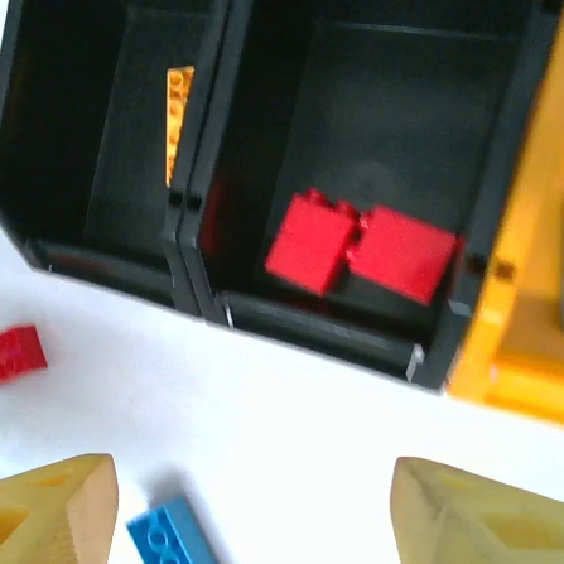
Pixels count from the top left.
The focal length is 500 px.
[request] Scanning the photo from right to left, which object comes up first: the red lego at (10, 353) or the yellow lego at (178, 81)?
[reply] the yellow lego
[request] Which side edge, left or right, would the red lego at (10, 353) leave the frame through if it took the shortest horizontal path out?
[reply] left
[request] If the gripper must move toward the yellow lego at (178, 81), should it shift right or left in this view?
[reply] left
[request] Suppose two copies of the blue brick at (178, 558) slid sideways at the same speed in opposite directions. Which way, left or right, is the one that exits the photo last going?
[reply] right
